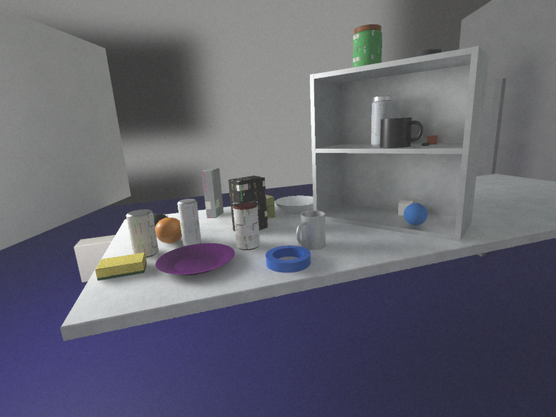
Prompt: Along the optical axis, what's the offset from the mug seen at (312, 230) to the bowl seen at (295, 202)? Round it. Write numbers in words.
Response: forty-seven centimetres

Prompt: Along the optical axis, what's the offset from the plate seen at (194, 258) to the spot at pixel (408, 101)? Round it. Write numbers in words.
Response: twenty centimetres

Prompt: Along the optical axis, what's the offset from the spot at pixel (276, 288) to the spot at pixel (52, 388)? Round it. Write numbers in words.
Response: seventy-six centimetres

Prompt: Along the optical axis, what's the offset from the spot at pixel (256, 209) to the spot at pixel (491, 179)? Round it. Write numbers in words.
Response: seventy-eight centimetres

